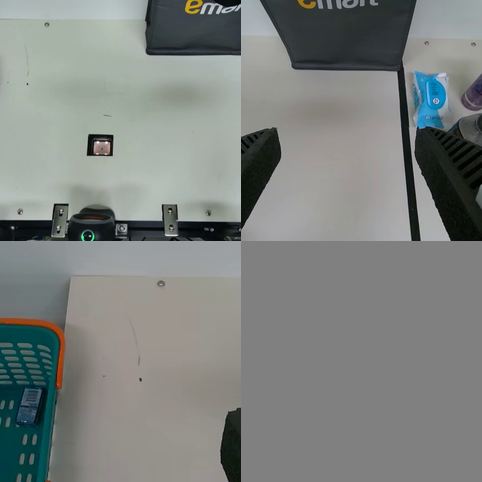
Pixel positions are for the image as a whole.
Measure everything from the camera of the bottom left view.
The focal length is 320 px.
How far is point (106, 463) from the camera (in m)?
0.44
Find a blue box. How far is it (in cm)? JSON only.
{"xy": [29, 407], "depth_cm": 60.5}
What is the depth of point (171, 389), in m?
0.49
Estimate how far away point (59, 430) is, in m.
0.46
